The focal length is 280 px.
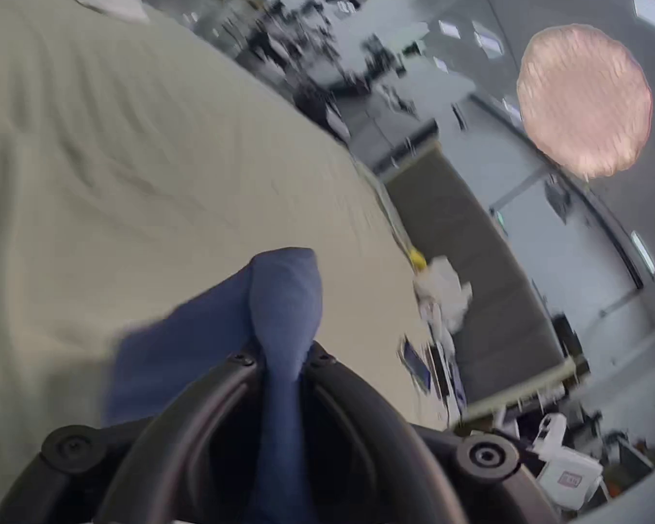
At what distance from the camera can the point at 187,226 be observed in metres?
0.291

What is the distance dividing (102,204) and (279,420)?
26.3cm

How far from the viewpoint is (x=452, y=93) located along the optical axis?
2450 mm

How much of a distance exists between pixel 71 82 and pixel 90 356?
0.364 meters

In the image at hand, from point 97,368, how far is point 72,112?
30.2cm

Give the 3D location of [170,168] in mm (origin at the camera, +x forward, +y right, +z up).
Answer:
(308, -207, 122)

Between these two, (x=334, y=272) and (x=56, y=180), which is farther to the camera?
(x=334, y=272)

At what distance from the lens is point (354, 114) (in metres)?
3.648

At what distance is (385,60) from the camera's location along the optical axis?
85.88 inches

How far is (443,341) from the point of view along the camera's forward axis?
0.832 m

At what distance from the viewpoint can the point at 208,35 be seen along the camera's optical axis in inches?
92.46

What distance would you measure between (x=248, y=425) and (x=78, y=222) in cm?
23.7

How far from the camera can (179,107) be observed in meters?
0.384

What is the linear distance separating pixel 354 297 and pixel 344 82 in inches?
104.51

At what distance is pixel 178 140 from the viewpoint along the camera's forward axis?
0.346 meters

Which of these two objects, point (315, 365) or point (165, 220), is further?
point (165, 220)

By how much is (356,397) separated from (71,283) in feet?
0.739

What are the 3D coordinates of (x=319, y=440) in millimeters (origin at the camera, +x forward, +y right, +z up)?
(79, 0, -59)

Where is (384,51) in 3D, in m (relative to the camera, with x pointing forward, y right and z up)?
(2.176, 0.657, 2.053)

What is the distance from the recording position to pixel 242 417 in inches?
3.05

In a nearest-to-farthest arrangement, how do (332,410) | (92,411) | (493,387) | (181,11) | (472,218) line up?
1. (332,410)
2. (92,411)
3. (493,387)
4. (472,218)
5. (181,11)

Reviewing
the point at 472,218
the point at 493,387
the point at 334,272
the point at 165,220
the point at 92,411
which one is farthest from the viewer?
the point at 472,218
